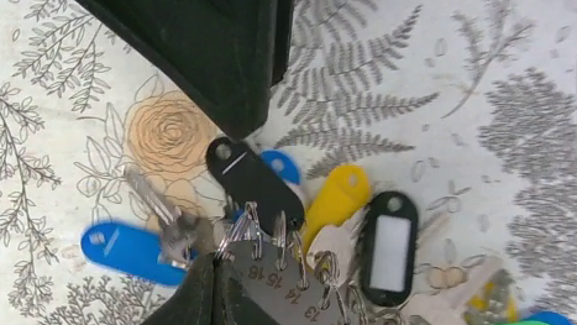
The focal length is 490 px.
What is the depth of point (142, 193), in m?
0.204
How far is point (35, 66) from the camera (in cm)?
21.1
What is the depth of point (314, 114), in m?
0.212
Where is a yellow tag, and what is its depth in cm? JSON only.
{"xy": [345, 192], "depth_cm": 20.4}
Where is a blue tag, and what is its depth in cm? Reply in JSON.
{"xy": [129, 249], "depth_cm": 19.8}
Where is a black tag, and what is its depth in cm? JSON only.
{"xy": [244, 174], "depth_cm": 19.2}
